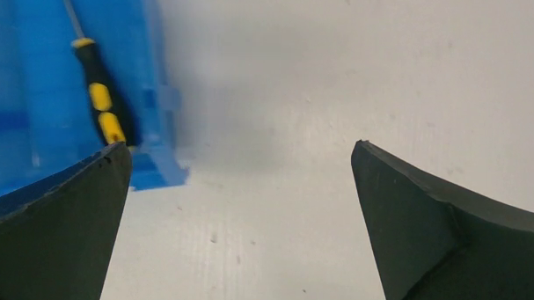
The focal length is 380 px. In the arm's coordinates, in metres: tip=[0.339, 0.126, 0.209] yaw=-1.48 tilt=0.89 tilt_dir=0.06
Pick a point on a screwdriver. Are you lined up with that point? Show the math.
Screwdriver: at (114, 121)
Where the gripper would land if it went straight down: (239, 127)
Offset right in the image: about -0.104 m
Offset up in the image: about 0.006 m
Image right, in the arm's axes = (cos(yaw), sin(yaw)) = (cos(-1.48), sin(-1.48)) = (0.091, -0.996)
Image up, in the arm's axes = (-sin(yaw), cos(yaw)) = (0.996, 0.091)
Move = offset right * image right + offset up * image up = -0.104 * (0.091, -0.996) + 0.006 * (0.996, 0.091) = (-0.003, 0.104) m
Goal = tip + move = (0.339, 0.126) + (-0.003, 0.104) = (0.336, 0.230) m
Distance to move = sqrt((-0.003)^2 + 0.104^2) = 0.104 m
Lined up (within 0.02 m)? 0.104 >= 0.02, so no
